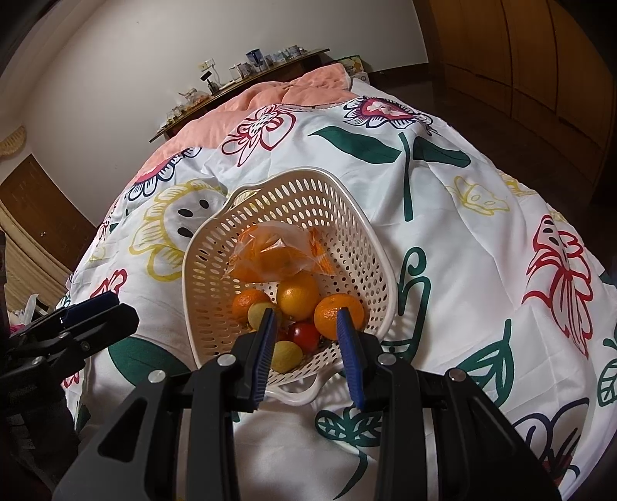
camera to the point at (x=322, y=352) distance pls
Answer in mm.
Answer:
191 millimetres
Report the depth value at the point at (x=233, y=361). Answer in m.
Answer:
0.076 metres
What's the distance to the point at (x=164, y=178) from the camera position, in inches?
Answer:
16.3 inches
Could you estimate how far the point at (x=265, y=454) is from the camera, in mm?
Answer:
106 millimetres
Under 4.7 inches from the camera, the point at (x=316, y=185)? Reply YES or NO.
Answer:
NO
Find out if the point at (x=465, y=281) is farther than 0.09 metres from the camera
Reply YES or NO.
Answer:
YES
